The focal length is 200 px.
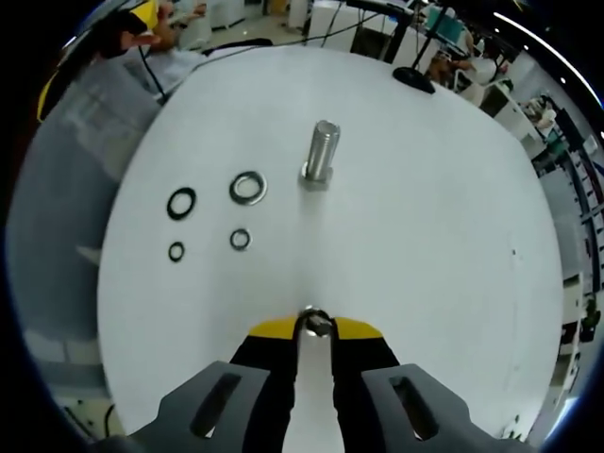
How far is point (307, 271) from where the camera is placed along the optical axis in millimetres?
157

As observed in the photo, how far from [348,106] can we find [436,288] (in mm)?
251

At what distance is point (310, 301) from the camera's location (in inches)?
5.87

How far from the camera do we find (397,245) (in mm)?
174

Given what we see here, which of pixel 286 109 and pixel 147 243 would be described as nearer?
pixel 147 243

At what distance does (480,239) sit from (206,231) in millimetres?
318

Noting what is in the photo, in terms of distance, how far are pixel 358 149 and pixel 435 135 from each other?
164 millimetres

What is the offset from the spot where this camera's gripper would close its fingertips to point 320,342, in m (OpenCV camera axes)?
(0.005, 0.025, 0.013)

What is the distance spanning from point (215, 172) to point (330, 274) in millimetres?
145

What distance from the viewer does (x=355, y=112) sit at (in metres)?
0.232

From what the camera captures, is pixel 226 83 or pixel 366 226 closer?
pixel 366 226

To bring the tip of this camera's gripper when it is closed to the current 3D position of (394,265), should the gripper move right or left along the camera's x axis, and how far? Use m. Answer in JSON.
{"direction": "right", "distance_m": 0.073}

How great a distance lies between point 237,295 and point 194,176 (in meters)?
0.125

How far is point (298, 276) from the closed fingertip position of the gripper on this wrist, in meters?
0.041

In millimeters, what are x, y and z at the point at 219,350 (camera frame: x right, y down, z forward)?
(-71, 95, 126)

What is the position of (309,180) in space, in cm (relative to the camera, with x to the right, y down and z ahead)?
(0.0, -4.5, 17.6)

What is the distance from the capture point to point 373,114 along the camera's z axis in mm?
236

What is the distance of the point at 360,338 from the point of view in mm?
81

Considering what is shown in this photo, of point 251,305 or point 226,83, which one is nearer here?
point 251,305

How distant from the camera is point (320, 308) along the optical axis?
0.148 m

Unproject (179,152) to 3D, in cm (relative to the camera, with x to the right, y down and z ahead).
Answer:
(-14.8, -9.0, 18.2)

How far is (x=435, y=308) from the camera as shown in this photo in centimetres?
15.7

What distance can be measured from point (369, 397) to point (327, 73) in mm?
396

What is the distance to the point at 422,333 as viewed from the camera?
0.148 meters

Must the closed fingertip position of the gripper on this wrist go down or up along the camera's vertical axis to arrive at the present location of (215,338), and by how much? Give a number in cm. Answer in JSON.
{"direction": "down", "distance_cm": 2.3}
